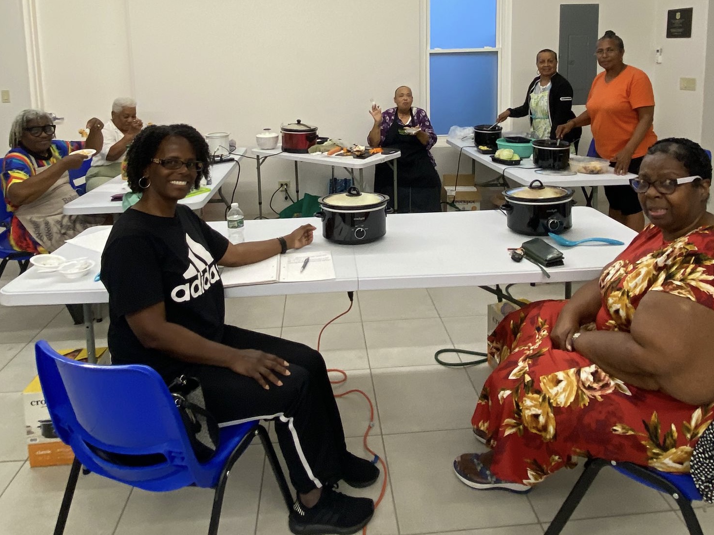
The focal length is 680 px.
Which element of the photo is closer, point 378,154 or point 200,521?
point 200,521

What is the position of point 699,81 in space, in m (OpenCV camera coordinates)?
(2.57, -1.40, 5.09)

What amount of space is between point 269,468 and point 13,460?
0.90 metres

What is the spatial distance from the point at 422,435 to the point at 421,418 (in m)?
0.12

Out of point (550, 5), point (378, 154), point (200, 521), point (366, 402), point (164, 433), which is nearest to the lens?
point (164, 433)

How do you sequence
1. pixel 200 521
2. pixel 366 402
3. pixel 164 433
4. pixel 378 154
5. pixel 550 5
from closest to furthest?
pixel 164 433
pixel 200 521
pixel 366 402
pixel 378 154
pixel 550 5

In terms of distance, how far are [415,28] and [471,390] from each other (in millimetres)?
3927

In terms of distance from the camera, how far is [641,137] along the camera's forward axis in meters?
3.72

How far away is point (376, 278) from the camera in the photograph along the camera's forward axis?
2010 millimetres

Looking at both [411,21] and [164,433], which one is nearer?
[164,433]

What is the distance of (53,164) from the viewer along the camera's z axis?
330cm

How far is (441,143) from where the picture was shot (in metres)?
6.03

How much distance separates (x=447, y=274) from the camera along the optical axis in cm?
202

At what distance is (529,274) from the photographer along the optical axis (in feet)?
6.63

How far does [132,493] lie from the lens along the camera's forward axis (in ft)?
7.11

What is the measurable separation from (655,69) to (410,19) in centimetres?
212

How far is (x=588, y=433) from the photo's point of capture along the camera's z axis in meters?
1.65

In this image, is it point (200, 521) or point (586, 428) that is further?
point (200, 521)

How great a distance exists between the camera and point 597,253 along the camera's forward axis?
2.19 meters

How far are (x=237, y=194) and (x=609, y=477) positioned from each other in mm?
4570

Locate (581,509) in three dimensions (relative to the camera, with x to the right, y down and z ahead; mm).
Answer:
(668, 720, 2016)

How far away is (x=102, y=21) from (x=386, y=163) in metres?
2.70

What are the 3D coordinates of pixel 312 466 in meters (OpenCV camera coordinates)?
(-0.12, 0.55, 1.88)
